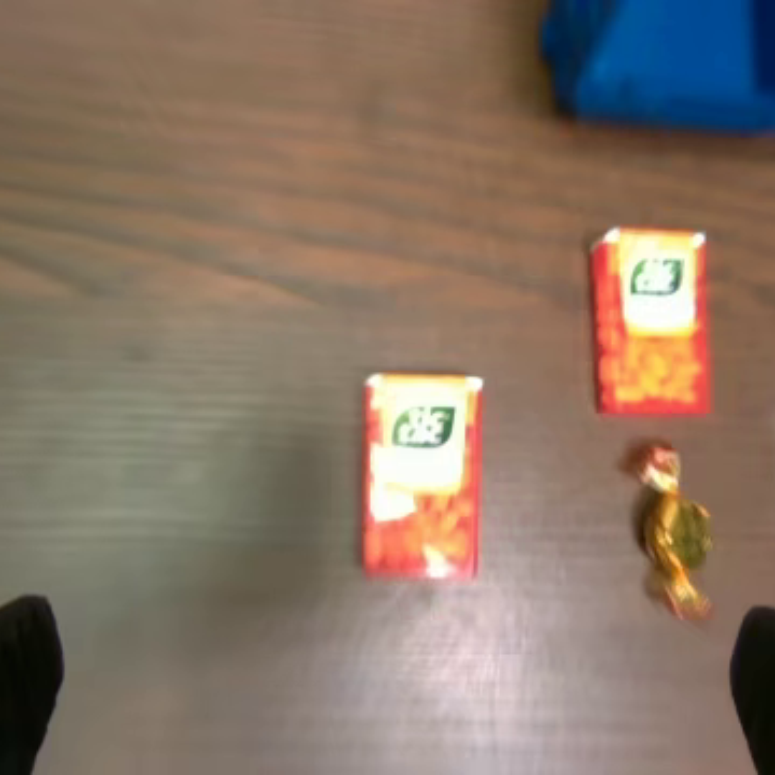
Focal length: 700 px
From the gripper's fingertips, is the orange box located at (423, 474) farther than 20 cm away in a straight line? Reply YES or NO. Answer: NO
In the picture, does the gold twist sit to the left or to the right of the jaws of the gripper? Answer: right
Is the gripper's fingertip position past the gold twist after moving 5.4 cm forward? Reply YES or NO. Answer: NO
